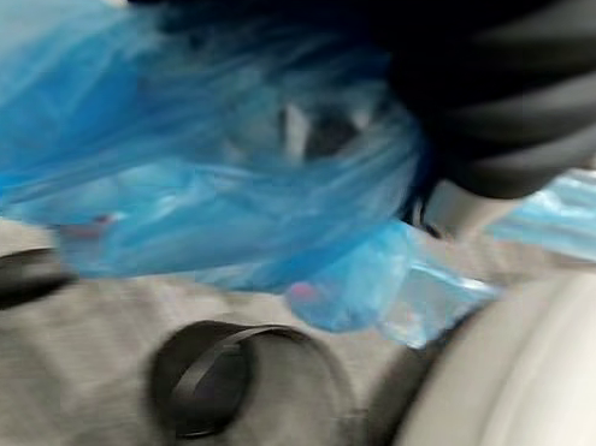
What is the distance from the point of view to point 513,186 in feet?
0.230

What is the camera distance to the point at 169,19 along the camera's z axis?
68mm

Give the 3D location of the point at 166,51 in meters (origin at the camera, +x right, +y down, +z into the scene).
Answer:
(-0.025, -0.033, 0.070)

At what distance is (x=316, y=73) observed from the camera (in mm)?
72

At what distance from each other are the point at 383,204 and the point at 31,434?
24.40 inches

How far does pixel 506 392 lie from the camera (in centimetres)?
53.0

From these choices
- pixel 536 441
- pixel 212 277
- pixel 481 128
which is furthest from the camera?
pixel 536 441

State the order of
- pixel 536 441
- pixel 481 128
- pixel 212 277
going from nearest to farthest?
1. pixel 481 128
2. pixel 212 277
3. pixel 536 441

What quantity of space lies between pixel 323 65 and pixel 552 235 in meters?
0.074

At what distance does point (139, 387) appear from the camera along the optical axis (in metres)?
0.567

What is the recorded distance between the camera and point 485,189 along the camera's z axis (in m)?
0.073

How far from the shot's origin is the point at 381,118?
0.251 ft

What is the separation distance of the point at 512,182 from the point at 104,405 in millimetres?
633

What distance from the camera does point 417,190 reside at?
87 mm

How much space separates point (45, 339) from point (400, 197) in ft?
1.929

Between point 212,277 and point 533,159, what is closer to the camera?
point 533,159

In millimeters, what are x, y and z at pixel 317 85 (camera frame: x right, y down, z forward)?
(4, -28, 73)

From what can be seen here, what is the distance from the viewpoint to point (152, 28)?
0.228ft

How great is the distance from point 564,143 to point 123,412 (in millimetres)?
649

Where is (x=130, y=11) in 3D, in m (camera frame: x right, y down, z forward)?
(-0.032, -0.041, 0.070)

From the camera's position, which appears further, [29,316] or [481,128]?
[29,316]

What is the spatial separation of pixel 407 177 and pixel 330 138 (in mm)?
21
